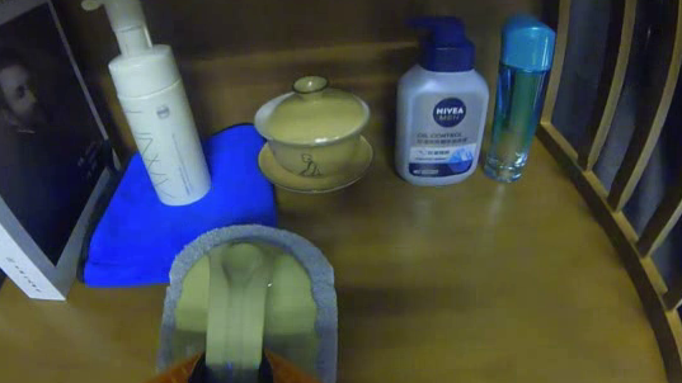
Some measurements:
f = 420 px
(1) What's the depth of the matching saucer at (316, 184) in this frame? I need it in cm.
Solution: Estimated at 29.7 cm.
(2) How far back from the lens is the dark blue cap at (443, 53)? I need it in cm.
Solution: 23.8 cm or so.
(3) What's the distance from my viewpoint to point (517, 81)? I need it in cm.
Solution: It's roughly 25.1 cm from the lens.
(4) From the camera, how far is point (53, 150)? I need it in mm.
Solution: The depth is 233 mm.
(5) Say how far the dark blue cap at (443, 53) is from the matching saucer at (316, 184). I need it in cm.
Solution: Approximately 13.6 cm.
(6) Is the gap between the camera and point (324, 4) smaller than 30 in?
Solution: Yep
